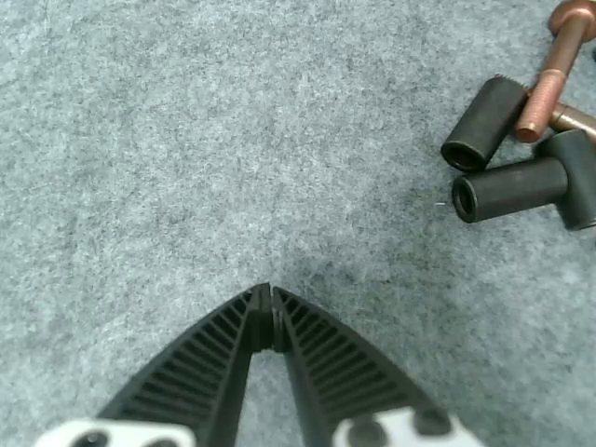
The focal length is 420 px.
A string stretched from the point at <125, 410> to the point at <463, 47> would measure 184 mm.
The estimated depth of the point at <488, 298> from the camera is 153 mm.
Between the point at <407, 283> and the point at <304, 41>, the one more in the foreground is the point at <407, 283>.
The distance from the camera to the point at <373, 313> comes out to 153 mm.
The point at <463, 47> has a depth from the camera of 183 mm.
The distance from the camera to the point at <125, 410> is 78 mm.
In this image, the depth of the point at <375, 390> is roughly 83 mm.
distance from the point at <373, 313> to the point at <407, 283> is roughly 17 mm
